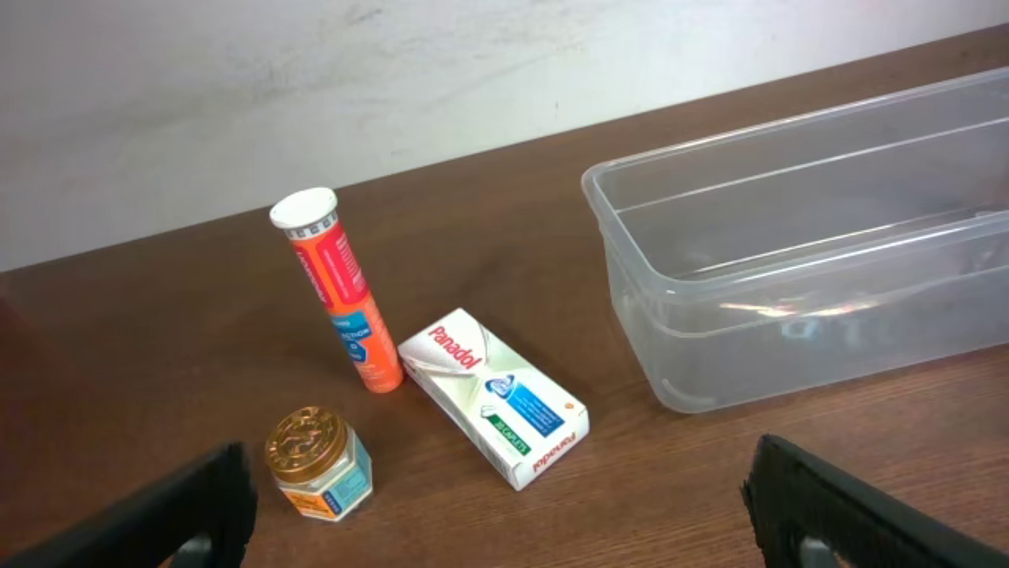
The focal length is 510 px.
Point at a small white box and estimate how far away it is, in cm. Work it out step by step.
Position in the image: (521, 417)
Edge pixels: (457, 423), (525, 360)
Apparent size = √((525 - 457)² + (423 - 360)²) = 93 px
Physical size ≈ 5.2 cm
Depth = focal length × physical size / apparent size = 510 × 5.2 / 93 = 28.5 cm
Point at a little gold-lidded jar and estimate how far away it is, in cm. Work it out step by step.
Position in the image: (317, 456)
Edge pixels: (283, 420), (357, 506)
Apparent size = √((357 - 283)² + (506 - 420)²) = 113 px
Physical size ≈ 5.8 cm
Depth = focal length × physical size / apparent size = 510 × 5.8 / 113 = 26.2 cm
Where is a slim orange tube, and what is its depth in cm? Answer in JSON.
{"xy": [303, 213], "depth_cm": 25.6}
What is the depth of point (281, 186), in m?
0.61
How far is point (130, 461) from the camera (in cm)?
32.5
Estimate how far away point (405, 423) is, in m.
0.31
